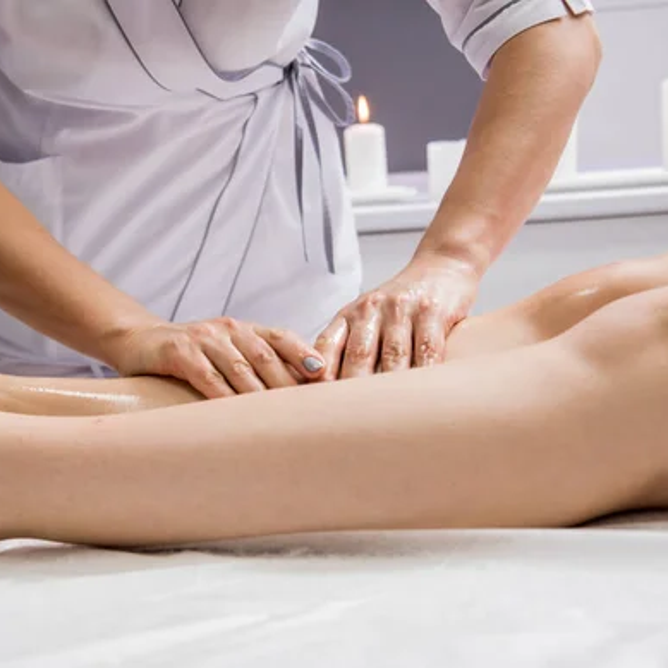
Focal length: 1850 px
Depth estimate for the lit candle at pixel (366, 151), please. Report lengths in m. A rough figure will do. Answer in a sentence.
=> From the lens, the lit candle at pixel (366, 151) is about 2.03 meters away.
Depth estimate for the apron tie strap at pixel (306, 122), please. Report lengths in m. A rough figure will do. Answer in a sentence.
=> From the lens, the apron tie strap at pixel (306, 122) is about 1.45 meters away.
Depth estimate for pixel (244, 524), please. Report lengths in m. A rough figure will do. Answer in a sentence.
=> From the lens, pixel (244, 524) is about 1.00 meters away.
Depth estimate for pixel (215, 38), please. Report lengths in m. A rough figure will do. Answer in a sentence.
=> From the lens, pixel (215, 38) is about 1.33 meters away.
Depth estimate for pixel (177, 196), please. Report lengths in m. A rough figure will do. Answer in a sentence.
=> From the lens, pixel (177, 196) is about 1.39 meters away.
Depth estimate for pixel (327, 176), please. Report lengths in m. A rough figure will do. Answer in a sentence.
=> From the lens, pixel (327, 176) is about 1.47 meters away.
